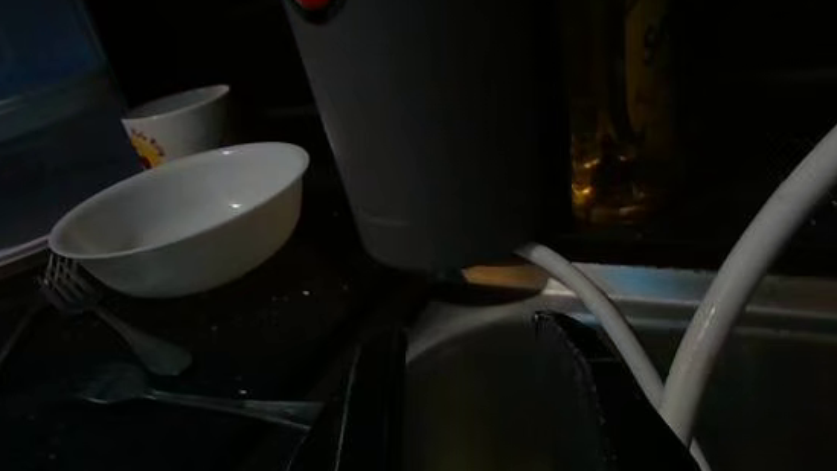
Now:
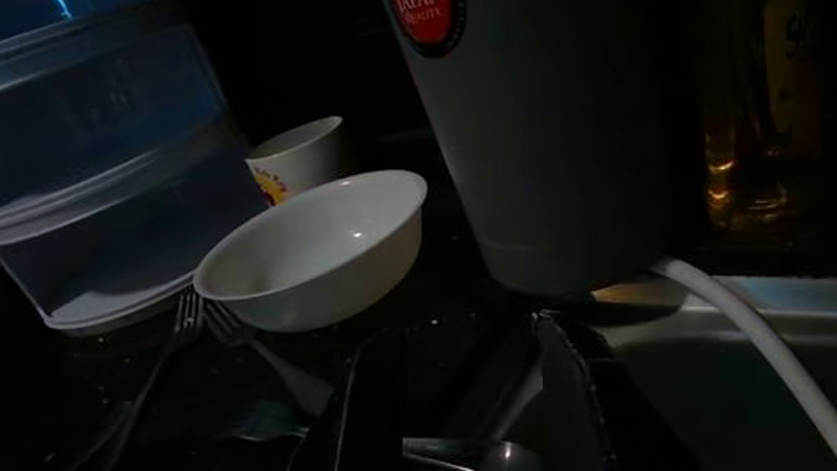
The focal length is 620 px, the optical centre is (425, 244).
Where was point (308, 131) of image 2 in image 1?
[192, 97]
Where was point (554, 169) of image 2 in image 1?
[430, 148]
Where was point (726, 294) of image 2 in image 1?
[582, 280]
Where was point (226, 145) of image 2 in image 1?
[101, 103]
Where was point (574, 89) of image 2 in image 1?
[452, 70]
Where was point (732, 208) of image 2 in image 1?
[593, 202]
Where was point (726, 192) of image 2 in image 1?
[589, 188]
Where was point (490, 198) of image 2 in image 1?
[368, 173]
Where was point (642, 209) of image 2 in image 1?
[511, 194]
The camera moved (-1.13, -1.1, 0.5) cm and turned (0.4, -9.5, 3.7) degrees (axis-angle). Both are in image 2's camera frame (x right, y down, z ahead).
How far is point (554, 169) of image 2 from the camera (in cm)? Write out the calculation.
In image 1: (430, 148)
Lens distortion: small
Without the rotation = (430, 148) rotated by (-0.4, 9.5, -3.7) degrees = (528, 148)
Shift in x = 528 - 554 = -26 px
Pixels from centre = 528 - 425 = 103 px
Depth = (focal length * move right - pixels from centre * move ahead) / shift = (620 * (-1.13) - 103 * 0.5) / (-26) = (-700.6 - 51.5) / (-26) = -752.1 / (-26) = 28.9 cm
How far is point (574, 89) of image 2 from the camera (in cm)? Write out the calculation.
In image 1: (452, 70)
Lens distortion: small
Without the rotation = (452, 70) rotated by (-0.4, 9.5, -3.7) degrees = (545, 67)
Shift in x = 545 - 574 = -29 px
Pixels from centre = 545 - 425 = 120 px
Depth = (focal length * move right - pixels from centre * move ahead) / shift = (620 * (-1.13) - 120 * 0.5) / (-29) = (-700.6 - 60) / (-29) = -760.6 / (-29) = 26.2 cm
